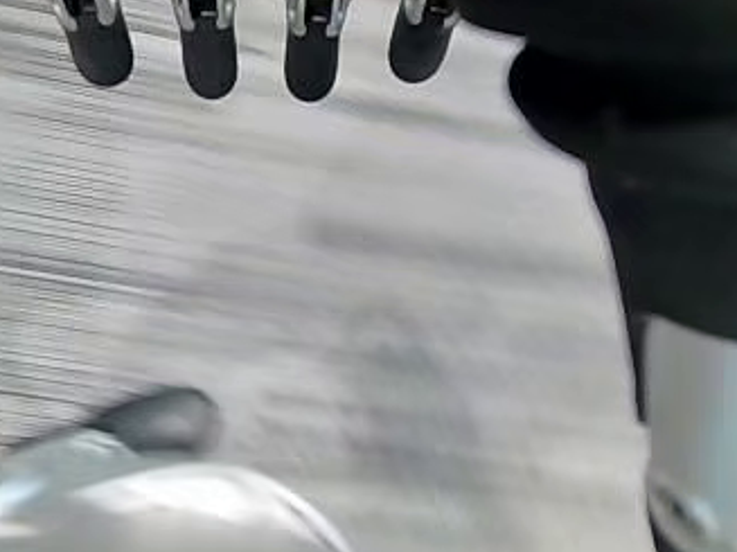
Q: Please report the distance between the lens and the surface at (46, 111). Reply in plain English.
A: Around 21 inches.
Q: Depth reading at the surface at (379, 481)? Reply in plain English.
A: About 22 inches from the camera.
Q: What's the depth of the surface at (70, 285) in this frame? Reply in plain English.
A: I'd estimate 21 inches.
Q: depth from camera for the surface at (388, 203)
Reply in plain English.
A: About 23 inches from the camera.
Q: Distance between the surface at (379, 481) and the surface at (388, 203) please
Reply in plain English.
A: It comes to 9 inches.
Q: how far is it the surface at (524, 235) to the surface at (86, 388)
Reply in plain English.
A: ~15 inches
